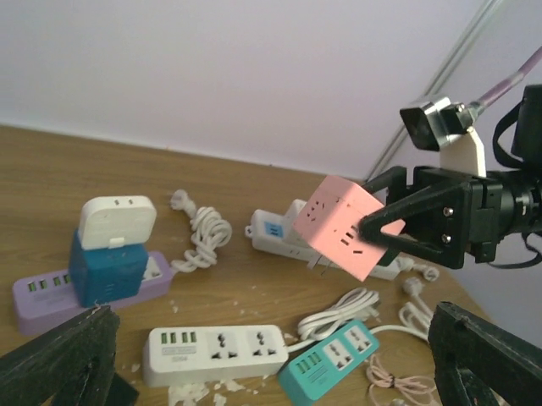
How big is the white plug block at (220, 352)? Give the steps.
Actual size ≈ 16.0 cm
Endpoints: (143, 358), (285, 348)
Size in pixels = √((285 - 143)² + (358 - 348)²) = 142 px
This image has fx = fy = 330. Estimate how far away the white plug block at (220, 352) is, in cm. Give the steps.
Depth = focal length · actual size / size in pixels = 330 · 16.0 / 142 = 37.2 cm
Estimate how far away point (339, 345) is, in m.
0.436
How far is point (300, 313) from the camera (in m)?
0.493
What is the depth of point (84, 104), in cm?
59.6
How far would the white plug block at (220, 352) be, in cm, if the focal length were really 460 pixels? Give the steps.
Depth = focal length · actual size / size in pixels = 460 · 16.0 / 142 = 51.8 cm
